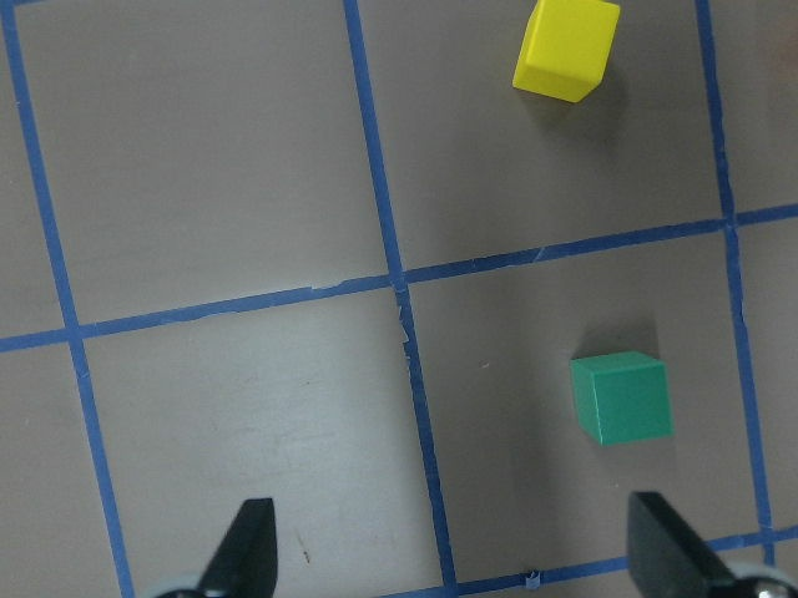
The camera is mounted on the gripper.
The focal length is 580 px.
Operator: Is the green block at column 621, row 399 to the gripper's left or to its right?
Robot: Right
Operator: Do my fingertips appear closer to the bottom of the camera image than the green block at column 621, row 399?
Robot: Yes
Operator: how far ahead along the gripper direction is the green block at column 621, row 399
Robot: 20.7 centimeters
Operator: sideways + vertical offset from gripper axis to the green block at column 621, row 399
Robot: Right: 12.6 centimeters and down: 2.9 centimeters
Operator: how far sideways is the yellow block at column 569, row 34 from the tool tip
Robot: Right: 8.8 centimeters
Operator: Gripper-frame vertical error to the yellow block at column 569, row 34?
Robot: Up: 19.8 centimeters
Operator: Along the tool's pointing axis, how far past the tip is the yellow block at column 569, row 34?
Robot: 21.9 centimeters
